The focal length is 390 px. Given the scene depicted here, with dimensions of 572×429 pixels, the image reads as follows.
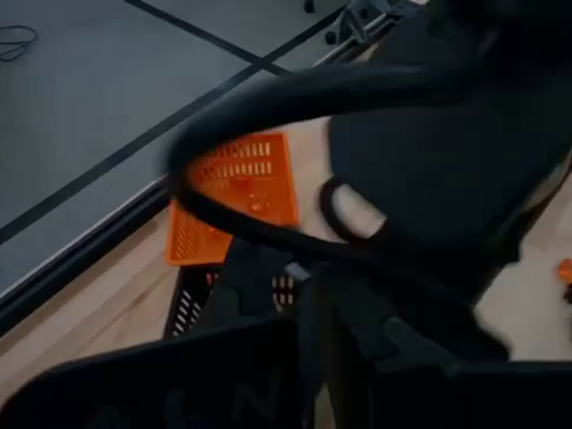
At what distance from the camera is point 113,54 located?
2.228m

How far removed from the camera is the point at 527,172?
0.299 ft

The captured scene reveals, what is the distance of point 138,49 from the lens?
2.254m

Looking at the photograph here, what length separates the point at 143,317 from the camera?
0.351 metres

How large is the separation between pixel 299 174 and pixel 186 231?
0.504 feet

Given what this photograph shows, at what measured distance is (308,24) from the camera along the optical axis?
2.415 metres

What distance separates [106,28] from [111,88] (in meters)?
0.664

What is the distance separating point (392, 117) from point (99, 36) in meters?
2.730

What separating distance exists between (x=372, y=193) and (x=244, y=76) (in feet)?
6.916

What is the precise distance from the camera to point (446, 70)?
0.100m

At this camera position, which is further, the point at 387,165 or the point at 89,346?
the point at 89,346

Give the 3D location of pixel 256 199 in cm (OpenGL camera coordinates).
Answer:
(-3.2, 1.6, -42.6)

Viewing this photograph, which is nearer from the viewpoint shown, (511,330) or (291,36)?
(511,330)

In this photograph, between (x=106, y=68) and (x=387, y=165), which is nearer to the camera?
(x=387, y=165)

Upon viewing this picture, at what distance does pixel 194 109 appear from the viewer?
6.256 feet

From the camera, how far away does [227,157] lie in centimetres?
42.7

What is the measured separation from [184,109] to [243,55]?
54.7 cm

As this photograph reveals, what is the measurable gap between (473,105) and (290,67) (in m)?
2.174

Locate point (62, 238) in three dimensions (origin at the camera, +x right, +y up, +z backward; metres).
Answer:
(-0.830, -0.091, -1.444)

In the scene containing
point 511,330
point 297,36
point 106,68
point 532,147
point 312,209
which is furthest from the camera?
point 297,36

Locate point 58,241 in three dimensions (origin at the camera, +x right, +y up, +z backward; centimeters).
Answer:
(-84.2, -9.9, -144.0)

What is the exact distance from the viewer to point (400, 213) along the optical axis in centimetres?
10.8

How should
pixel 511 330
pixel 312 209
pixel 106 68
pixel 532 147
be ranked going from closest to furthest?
pixel 532 147 → pixel 511 330 → pixel 312 209 → pixel 106 68
